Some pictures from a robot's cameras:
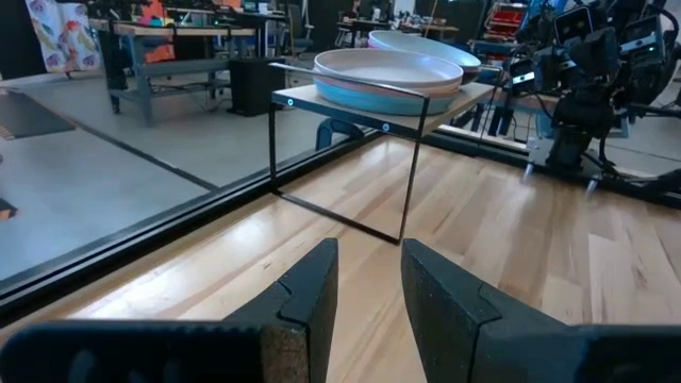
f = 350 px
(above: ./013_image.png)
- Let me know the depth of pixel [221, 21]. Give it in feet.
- about 10.8 ft
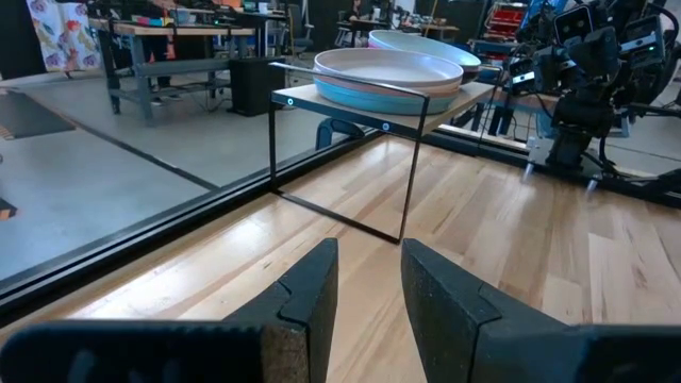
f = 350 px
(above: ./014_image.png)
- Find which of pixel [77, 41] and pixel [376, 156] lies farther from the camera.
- pixel [77, 41]
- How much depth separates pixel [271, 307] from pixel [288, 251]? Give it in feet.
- about 1.0 ft
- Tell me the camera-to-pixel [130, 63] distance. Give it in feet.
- about 10.6 ft
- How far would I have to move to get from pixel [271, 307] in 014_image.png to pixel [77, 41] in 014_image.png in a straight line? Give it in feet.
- about 18.1 ft
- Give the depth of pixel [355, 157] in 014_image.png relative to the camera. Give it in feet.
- about 2.2 ft
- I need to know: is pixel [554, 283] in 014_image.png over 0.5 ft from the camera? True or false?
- true
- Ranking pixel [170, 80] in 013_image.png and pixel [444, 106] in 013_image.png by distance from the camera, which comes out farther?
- pixel [170, 80] in 013_image.png
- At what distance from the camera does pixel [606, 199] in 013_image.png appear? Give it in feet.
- about 1.9 ft
